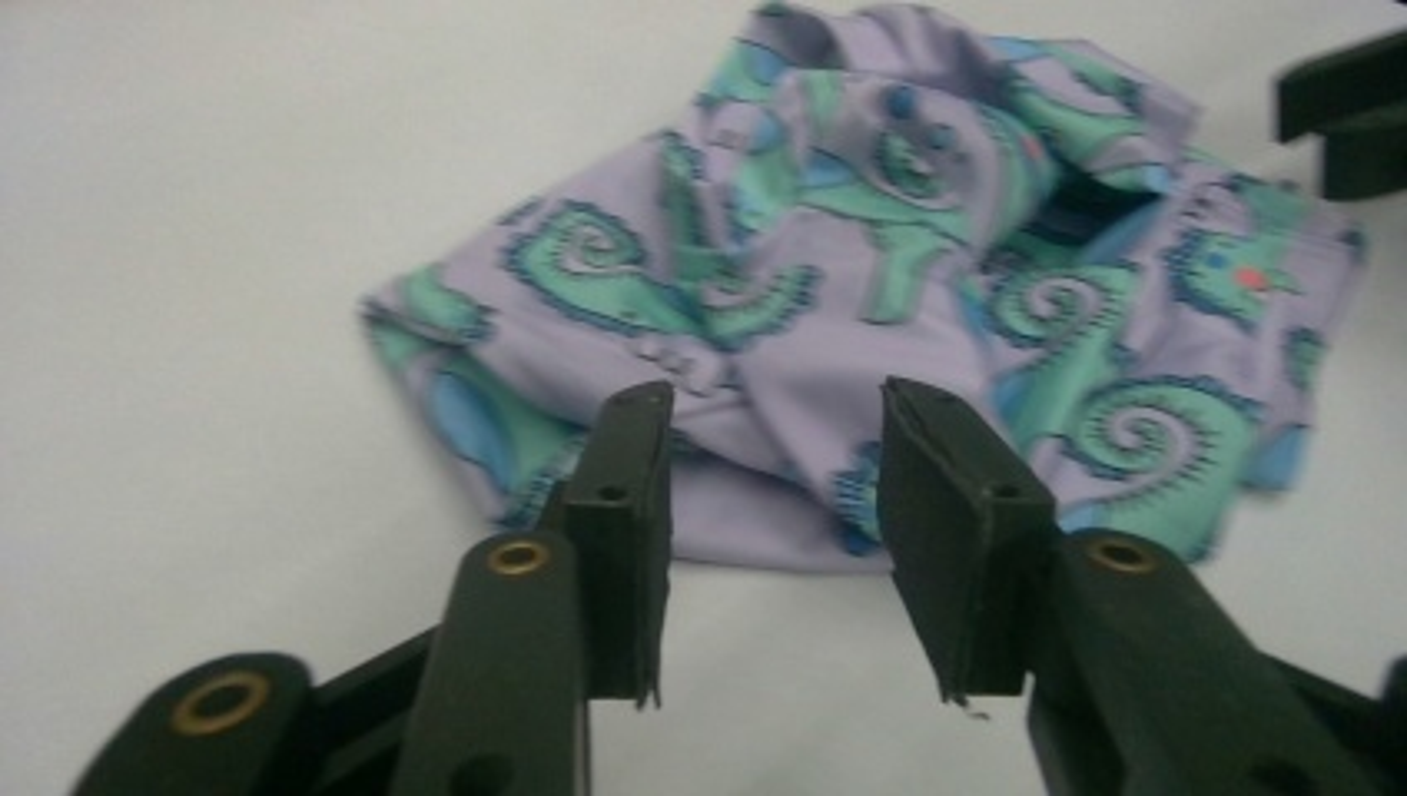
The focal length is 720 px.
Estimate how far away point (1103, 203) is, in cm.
22.7
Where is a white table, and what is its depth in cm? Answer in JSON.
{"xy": [200, 213], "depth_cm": 22.1}
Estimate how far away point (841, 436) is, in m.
0.165
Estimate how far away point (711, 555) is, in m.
0.160
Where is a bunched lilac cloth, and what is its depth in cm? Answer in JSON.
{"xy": [864, 283], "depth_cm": 18.4}
